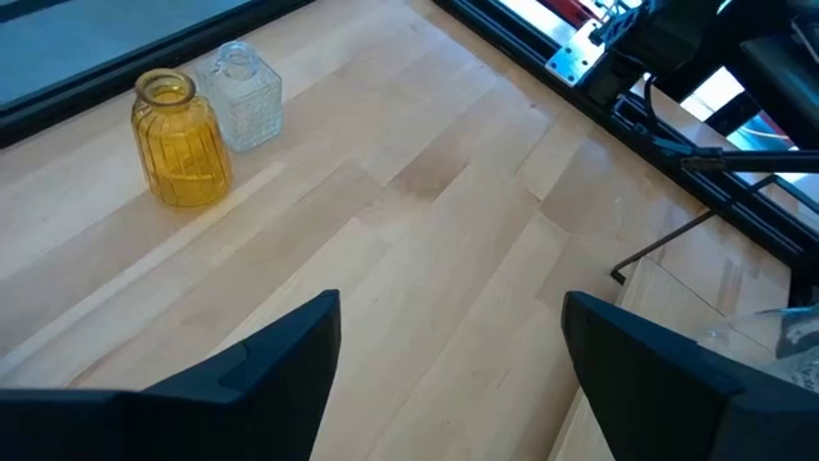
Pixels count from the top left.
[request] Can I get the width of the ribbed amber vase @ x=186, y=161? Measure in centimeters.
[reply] 5.6cm
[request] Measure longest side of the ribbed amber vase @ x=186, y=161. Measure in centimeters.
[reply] 11.4cm
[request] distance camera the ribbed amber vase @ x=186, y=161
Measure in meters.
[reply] 0.313m
